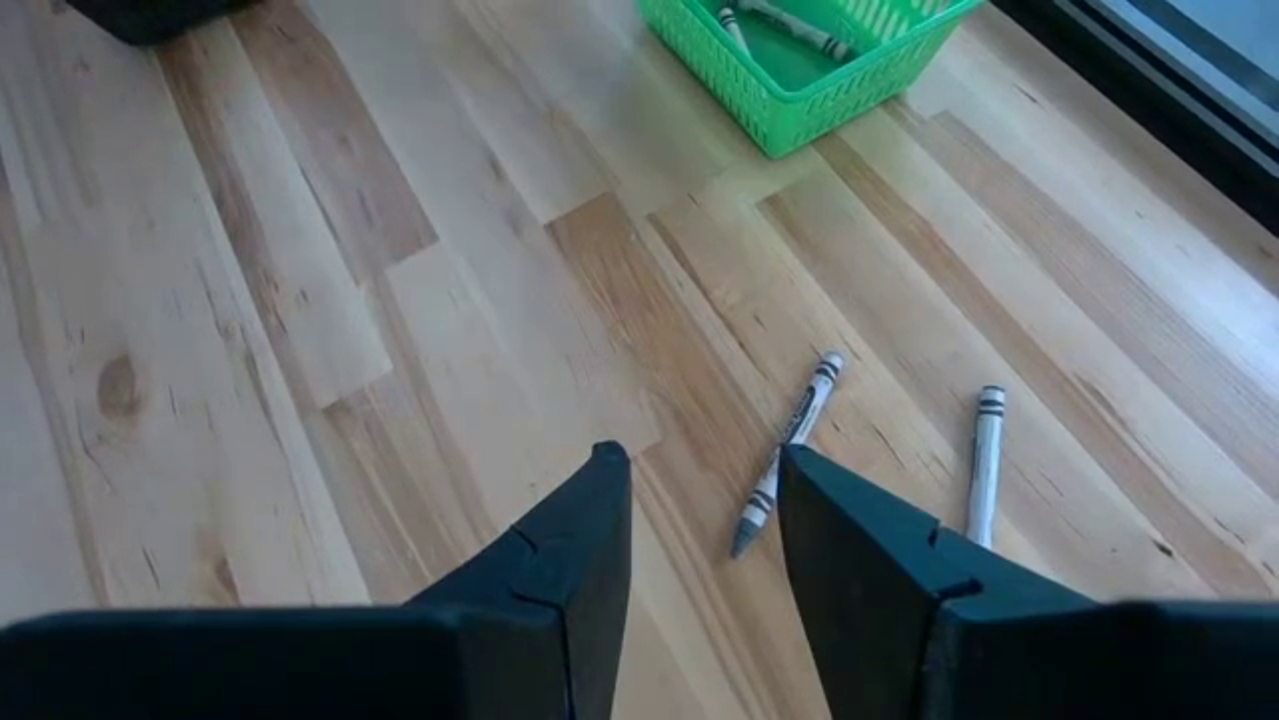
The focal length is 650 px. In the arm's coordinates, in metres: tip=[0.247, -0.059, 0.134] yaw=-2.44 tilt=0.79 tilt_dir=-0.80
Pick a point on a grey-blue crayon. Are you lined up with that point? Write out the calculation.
Grey-blue crayon: at (820, 387)
Going straight down, the gripper lands at: (707, 573)
Error right in the image: about 0.048 m
Error up in the image: about 0.071 m
Image right, in the arm's axes = (cos(yaw), sin(yaw)) = (cos(-2.44), sin(-2.44)) = (-0.764, -0.645)
Image up, in the arm's axes = (-sin(yaw), cos(yaw)) = (0.645, -0.764)
Move = error right * image right + error up * image up = 0.048 * (-0.764, -0.645) + 0.071 * (0.645, -0.764) = (0.009, -0.085) m
Target = tip + move = (0.247, -0.059) + (0.009, -0.085) = (0.256, -0.144) m
Distance to move = sqrt(0.009^2 + (-0.085)^2) = 0.085 m
Lined up (within 0.02 m)? 0.085 >= 0.02, so no
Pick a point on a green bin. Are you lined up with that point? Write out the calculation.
Green bin: at (806, 103)
Going straight down, the gripper lands at: (707, 573)
Error right in the image: about 0.046 m
Error up in the image: about 0.178 m
Image right, in the arm's axes = (cos(yaw), sin(yaw)) = (cos(-2.44), sin(-2.44)) = (-0.764, -0.645)
Image up, in the arm's axes = (-sin(yaw), cos(yaw)) = (0.645, -0.764)
Move = error right * image right + error up * image up = 0.046 * (-0.764, -0.645) + 0.178 * (0.645, -0.764) = (0.080, -0.166) m
Target = tip + move = (0.247, -0.059) + (0.080, -0.166) = (0.327, -0.225) m
Distance to move = sqrt(0.080^2 + (-0.166)^2) = 0.184 m
Lined up (within 0.02 m)? 0.184 >= 0.02, so no
